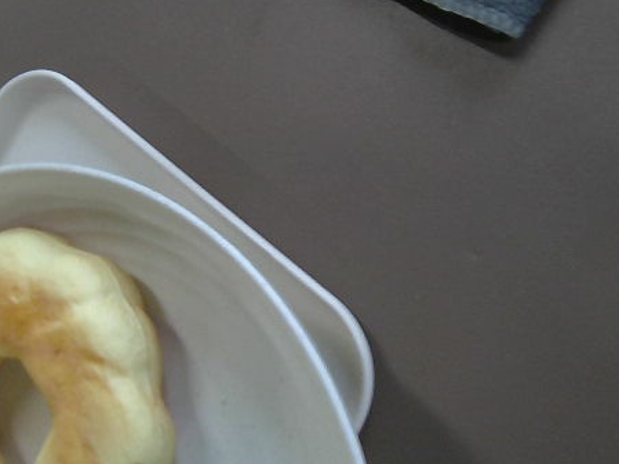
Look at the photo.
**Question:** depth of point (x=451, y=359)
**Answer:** 8.7 inches

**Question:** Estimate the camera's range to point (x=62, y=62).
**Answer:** 11.7 inches

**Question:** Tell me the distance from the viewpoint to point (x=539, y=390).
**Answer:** 8.3 inches

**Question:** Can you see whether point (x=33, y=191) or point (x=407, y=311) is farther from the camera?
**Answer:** Point (x=407, y=311)

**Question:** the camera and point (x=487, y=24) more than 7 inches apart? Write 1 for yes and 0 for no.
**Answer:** 1

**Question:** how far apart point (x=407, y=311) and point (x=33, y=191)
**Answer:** 5.1 inches

